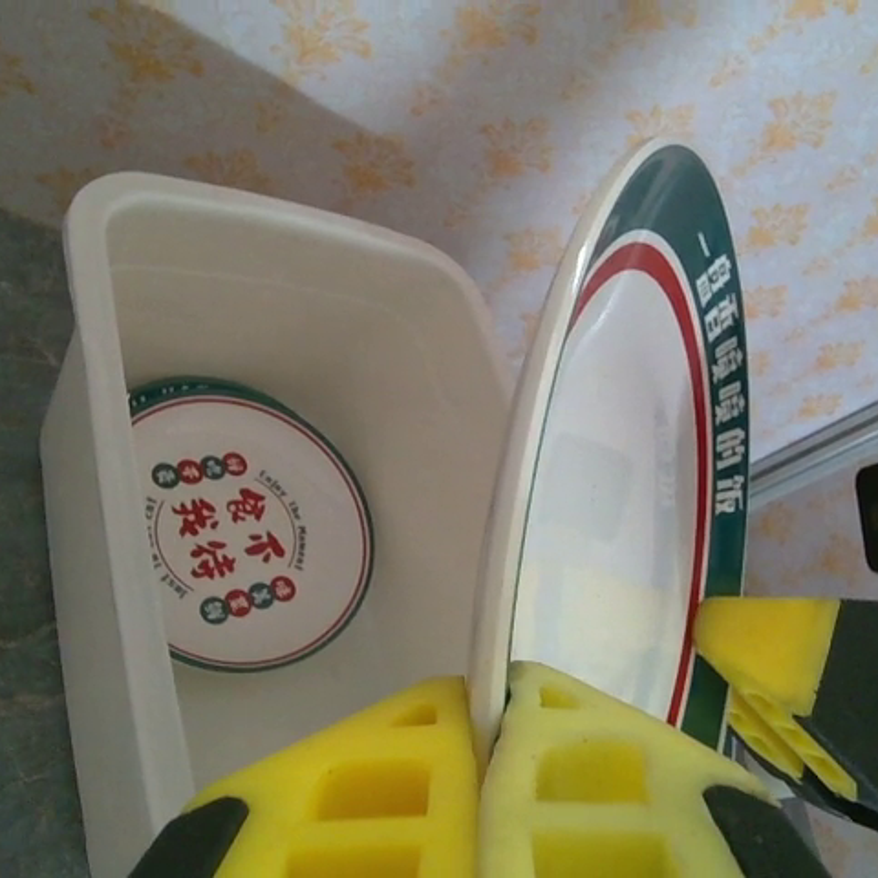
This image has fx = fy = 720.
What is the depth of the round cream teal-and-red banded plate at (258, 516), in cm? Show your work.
Real span ≈ 18.3 cm
Edges: (234, 383), (281, 665)
Span in the image = √((281 − 234)² + (665 − 383)²) = 286 px
Distance from the camera = focal length × real span ÷ span in the image = 720 × 18.3 ÷ 286 = 46.1 cm
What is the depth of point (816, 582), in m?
0.83
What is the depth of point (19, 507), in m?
0.39
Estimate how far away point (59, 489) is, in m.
0.36
